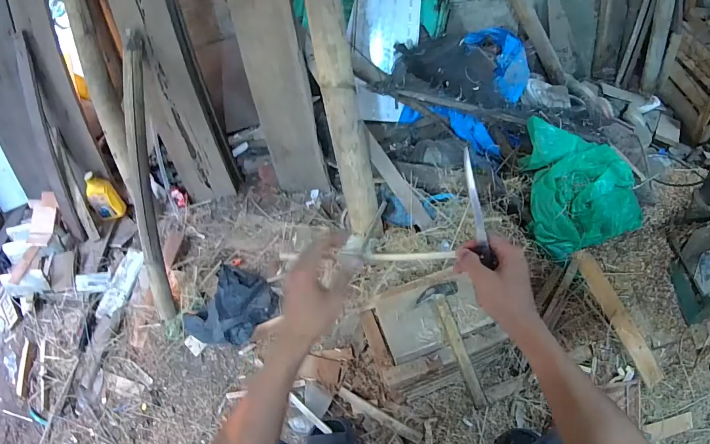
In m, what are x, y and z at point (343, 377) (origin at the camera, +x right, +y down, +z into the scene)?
(-0.031, 0.361, 0.890)

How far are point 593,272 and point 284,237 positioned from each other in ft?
2.790

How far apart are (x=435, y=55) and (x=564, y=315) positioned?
79.8cm

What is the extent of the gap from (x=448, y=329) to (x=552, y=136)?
1.915 ft

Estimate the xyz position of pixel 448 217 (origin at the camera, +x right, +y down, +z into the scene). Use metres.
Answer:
(0.237, -0.010, 1.006)

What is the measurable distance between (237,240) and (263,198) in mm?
176

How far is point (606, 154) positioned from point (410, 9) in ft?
2.455

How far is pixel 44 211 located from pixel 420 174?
51.26 inches

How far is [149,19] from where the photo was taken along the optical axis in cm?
91.2

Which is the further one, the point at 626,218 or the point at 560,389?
the point at 626,218

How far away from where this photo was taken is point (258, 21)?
928mm

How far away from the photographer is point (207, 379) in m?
0.927

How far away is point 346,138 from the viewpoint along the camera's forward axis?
0.941m

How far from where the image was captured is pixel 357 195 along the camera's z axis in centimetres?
101.5

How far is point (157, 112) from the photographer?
3.818 feet

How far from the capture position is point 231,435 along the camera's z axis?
0.347 m

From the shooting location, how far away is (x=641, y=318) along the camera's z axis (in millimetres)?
768

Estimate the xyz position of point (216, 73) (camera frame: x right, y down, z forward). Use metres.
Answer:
(-0.550, -0.563, 1.434)

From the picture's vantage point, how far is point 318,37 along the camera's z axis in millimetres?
831
